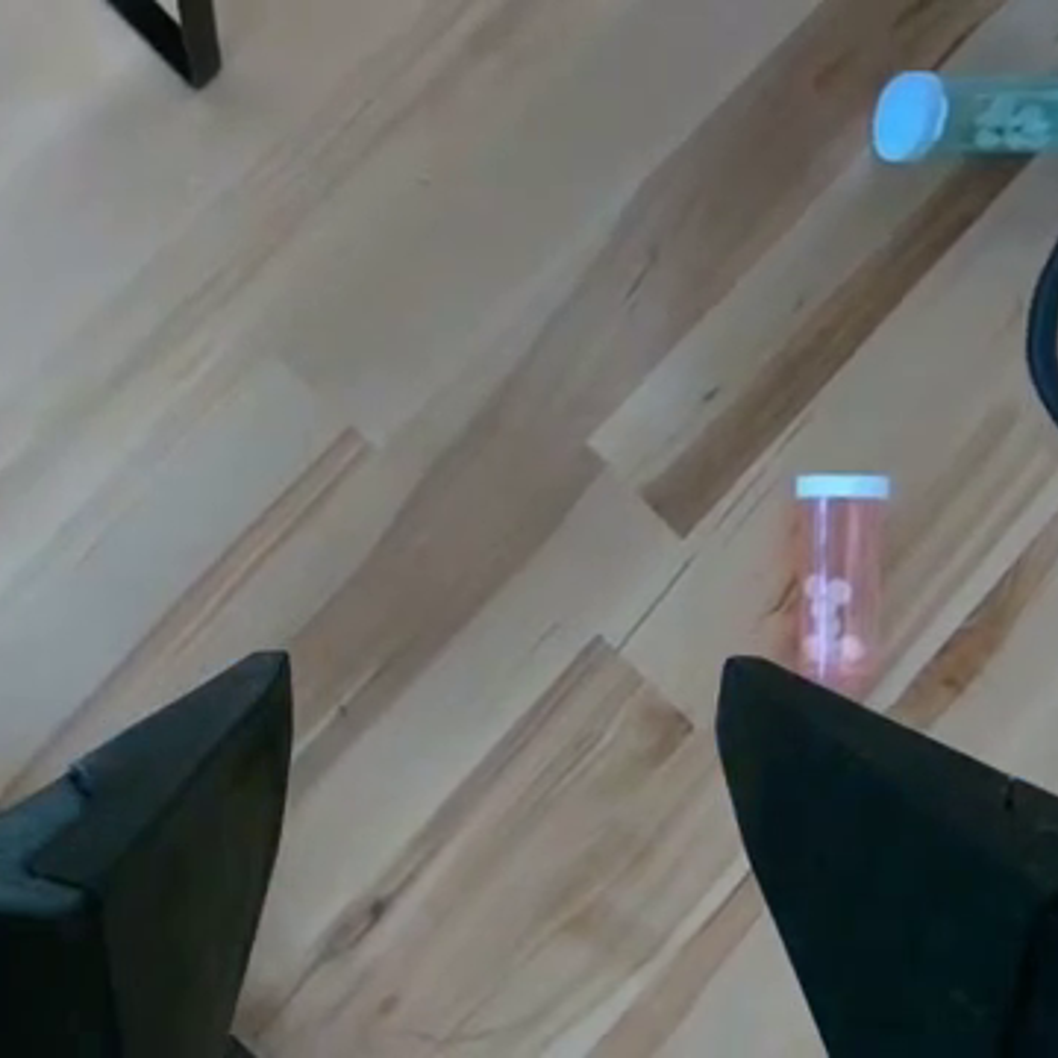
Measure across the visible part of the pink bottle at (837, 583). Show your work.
Physical size ≈ 2.6 cm
Opposite edges: (797, 583), (880, 583)
Size in the image = 880 - 797 = 83 px
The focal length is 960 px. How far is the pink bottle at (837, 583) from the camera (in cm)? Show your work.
Depth = focal length * physical size / size in the image = 960 * 2.6 / 83 = 30.1 cm
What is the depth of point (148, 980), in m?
0.065
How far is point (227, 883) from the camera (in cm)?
8.2
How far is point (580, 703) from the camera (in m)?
0.293
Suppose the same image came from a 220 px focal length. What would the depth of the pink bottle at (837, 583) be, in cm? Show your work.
Depth = focal length * physical size / size in the image = 220 * 2.6 / 83 = 6.9 cm
